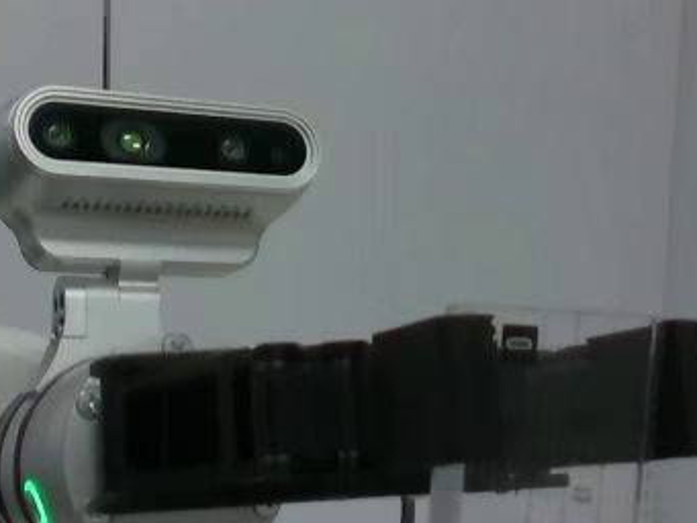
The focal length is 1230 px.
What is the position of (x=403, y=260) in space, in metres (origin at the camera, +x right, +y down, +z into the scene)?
(0.037, -0.001, 0.834)

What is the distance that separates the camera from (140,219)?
0.323m

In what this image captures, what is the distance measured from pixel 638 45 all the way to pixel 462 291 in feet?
0.669

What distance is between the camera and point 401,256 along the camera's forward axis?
0.833 metres

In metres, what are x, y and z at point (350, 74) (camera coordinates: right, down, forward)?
(0.001, -0.122, 0.804)

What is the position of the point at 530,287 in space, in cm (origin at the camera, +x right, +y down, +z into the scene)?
(12.5, 1.7, 85.9)

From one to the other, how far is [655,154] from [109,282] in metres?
0.604

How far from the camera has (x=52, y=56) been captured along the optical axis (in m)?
0.752

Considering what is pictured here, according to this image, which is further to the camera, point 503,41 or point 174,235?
point 503,41

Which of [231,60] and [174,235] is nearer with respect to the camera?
[174,235]

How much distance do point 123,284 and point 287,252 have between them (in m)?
0.479

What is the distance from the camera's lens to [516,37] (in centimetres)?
82.8

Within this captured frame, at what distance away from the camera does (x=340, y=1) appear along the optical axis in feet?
2.609

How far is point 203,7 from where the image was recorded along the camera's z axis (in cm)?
77.4

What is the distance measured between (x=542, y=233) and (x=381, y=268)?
0.116m

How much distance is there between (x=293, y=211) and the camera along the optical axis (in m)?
0.809

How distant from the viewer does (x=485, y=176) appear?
839mm

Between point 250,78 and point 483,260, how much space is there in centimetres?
20.3

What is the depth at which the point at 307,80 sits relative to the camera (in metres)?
0.798

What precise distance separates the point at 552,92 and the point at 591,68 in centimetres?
3.1
